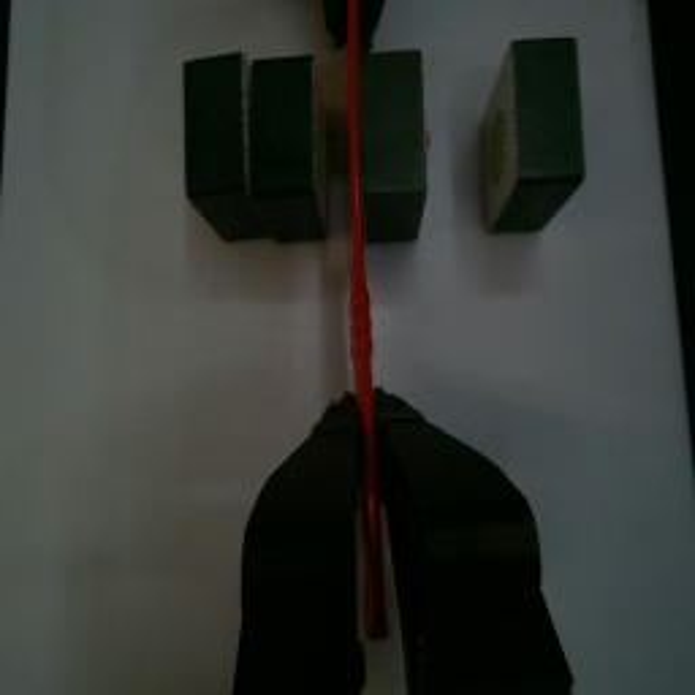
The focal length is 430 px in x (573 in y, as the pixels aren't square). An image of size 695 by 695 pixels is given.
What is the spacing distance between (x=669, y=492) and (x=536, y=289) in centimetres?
7.3

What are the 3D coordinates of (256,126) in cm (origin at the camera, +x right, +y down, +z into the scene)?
(-2.9, -5.2, 13.1)

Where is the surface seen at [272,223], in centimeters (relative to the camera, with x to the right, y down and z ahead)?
(-2.7, -3.2, 14.8)

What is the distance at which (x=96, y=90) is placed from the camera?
0.611 feet

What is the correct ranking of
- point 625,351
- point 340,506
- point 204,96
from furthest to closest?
1. point 625,351
2. point 204,96
3. point 340,506

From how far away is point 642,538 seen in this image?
0.507 feet

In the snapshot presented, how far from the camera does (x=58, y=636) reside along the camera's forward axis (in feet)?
0.54

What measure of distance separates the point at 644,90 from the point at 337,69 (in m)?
0.12

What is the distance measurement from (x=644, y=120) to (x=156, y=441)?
21.6 centimetres

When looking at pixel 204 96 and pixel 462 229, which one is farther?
pixel 462 229

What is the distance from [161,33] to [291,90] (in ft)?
0.32

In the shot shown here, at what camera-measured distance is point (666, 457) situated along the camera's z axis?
0.510 feet

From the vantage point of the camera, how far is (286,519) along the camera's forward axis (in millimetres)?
74

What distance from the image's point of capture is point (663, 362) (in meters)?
0.16

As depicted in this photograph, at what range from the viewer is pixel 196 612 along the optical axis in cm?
16.2

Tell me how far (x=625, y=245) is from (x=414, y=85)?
0.10 meters

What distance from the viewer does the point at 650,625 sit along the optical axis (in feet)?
0.50

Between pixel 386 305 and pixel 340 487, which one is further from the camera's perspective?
pixel 386 305

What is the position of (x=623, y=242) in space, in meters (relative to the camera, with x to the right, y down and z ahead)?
(0.106, -0.031, 0.164)

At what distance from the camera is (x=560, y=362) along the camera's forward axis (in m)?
0.16

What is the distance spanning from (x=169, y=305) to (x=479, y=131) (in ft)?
0.45

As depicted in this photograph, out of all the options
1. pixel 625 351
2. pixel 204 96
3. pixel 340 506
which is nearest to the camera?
pixel 340 506

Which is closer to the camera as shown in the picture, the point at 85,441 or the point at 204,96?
the point at 204,96
